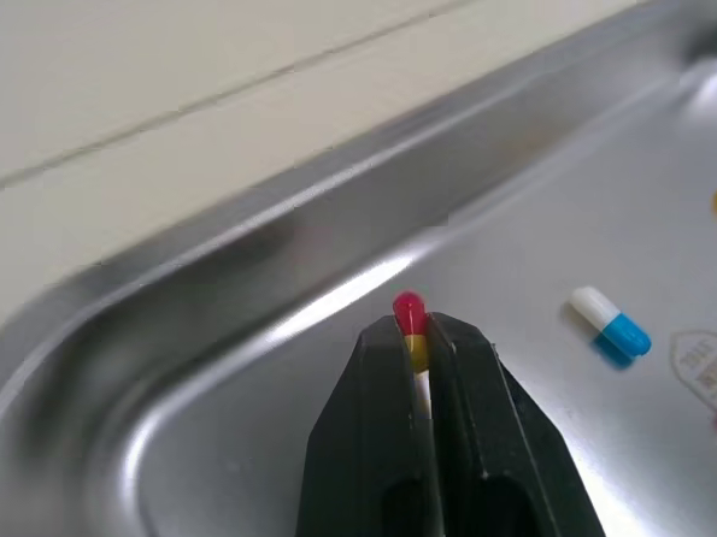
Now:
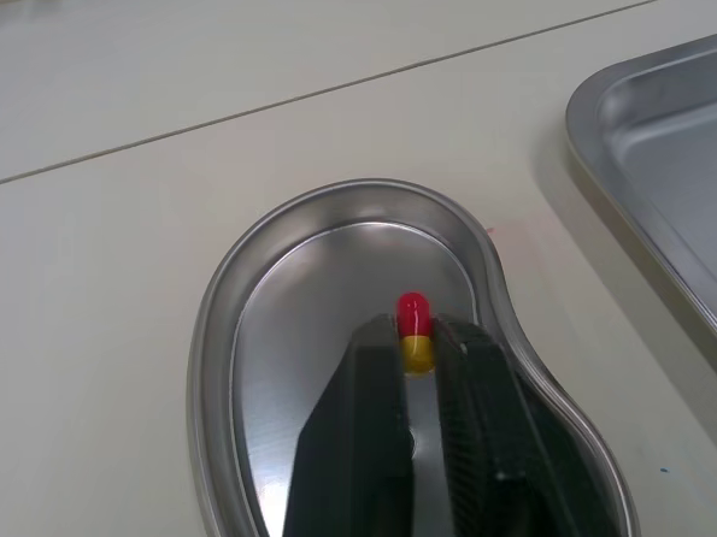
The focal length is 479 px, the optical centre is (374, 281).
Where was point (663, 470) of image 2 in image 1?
out of view
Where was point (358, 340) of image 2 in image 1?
on the gripper
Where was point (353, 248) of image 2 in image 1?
out of view
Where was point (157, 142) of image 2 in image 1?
out of view
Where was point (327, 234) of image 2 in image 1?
out of view
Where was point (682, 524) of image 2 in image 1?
out of view
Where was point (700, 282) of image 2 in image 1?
out of view
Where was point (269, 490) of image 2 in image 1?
out of view
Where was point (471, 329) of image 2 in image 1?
on the gripper
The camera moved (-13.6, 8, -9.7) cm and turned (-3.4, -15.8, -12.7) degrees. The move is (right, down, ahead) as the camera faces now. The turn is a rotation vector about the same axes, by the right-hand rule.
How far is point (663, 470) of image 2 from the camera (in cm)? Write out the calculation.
Match in image 1: out of view, so can't triangulate
Estimated depth ≈ 14.7 cm
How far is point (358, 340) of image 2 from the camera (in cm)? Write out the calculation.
Match in image 1: it moves with the camera, so can't triangulate
Estimated depth ≈ 8.5 cm
